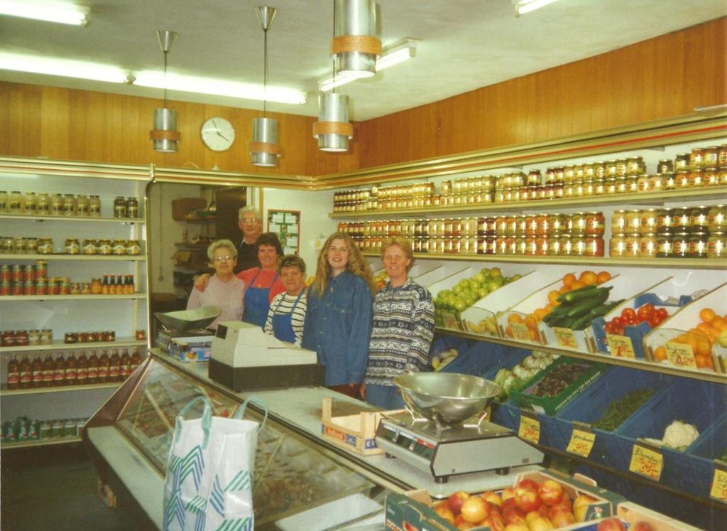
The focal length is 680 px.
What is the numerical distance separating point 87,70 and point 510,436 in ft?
17.2

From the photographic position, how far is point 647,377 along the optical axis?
4320mm

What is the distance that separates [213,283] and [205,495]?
3.74 meters

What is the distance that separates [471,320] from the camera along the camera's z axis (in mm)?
5156

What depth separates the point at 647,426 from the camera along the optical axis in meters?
3.86

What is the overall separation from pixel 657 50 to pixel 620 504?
4.04m

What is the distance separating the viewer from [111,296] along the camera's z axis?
6520 millimetres

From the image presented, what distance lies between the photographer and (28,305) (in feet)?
21.4

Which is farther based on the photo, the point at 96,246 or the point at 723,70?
the point at 96,246

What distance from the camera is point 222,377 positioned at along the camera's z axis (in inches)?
138

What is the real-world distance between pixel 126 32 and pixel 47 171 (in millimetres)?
1790

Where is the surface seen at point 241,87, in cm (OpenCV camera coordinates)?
(-114, -166, 629)

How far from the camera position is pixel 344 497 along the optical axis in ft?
7.80

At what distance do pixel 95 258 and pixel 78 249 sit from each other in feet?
0.77

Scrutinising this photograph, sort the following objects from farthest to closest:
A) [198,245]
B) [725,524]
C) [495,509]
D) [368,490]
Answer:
[198,245] → [725,524] → [368,490] → [495,509]

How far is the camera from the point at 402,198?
6406 millimetres

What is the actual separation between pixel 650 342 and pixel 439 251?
233cm

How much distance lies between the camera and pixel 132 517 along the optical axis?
3.30 metres

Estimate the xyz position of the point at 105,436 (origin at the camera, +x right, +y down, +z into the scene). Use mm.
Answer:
(-1643, 1089, 4312)

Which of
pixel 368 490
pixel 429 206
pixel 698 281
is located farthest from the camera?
pixel 429 206

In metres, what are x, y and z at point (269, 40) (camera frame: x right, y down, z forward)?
(-0.73, -1.74, 5.23)

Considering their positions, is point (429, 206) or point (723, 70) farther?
point (429, 206)
